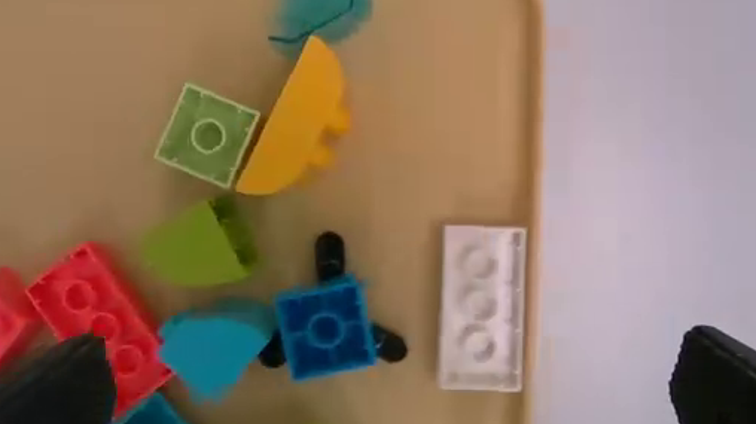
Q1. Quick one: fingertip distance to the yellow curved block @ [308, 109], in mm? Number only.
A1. 136

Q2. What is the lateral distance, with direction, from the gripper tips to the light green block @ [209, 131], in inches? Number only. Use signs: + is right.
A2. -2.8

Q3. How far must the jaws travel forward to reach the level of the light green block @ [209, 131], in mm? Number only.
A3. 137

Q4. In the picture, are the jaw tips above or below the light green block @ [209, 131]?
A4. below

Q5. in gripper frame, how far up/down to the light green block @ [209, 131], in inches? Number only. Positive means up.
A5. -0.8

